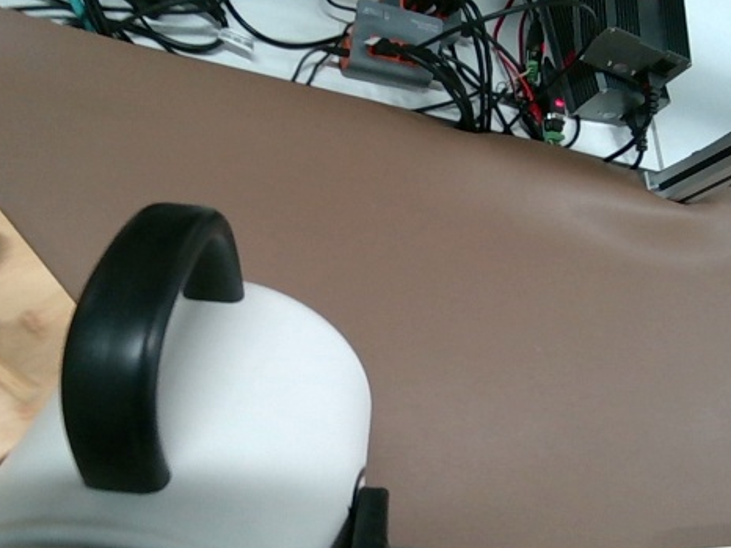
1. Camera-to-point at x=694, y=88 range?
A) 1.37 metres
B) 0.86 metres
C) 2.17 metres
B) 0.86 metres
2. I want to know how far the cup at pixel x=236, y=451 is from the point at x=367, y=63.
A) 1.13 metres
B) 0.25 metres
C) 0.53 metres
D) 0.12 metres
C) 0.53 metres
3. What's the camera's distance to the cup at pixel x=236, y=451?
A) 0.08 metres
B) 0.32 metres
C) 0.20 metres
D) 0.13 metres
D) 0.13 metres
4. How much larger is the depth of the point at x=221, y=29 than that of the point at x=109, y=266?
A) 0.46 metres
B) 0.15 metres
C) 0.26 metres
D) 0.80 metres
A) 0.46 metres
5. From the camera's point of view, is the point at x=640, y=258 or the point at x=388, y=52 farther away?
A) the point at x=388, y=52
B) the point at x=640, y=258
B) the point at x=640, y=258
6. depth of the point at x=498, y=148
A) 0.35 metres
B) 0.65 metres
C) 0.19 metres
B) 0.65 metres
